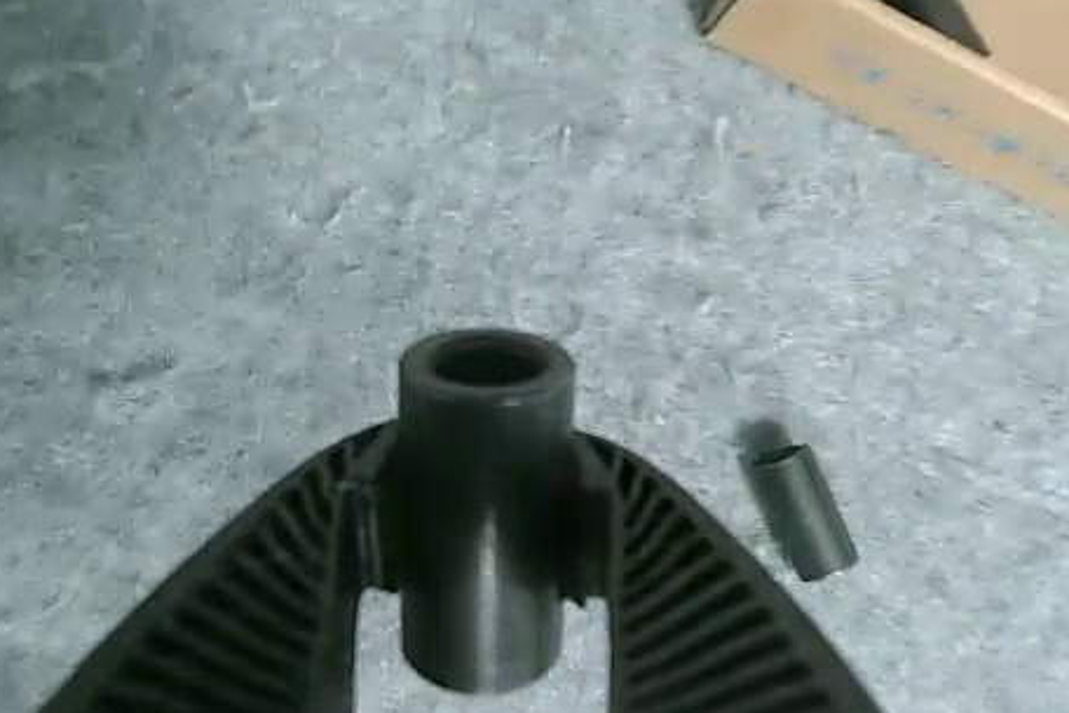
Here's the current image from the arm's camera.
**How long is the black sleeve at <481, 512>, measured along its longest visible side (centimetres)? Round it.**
4 centimetres

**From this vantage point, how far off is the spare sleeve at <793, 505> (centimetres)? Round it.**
29 centimetres

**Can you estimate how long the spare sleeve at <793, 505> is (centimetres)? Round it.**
5 centimetres

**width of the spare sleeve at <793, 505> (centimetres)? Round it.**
2 centimetres

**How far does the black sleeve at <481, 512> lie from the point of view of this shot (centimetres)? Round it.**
11 centimetres

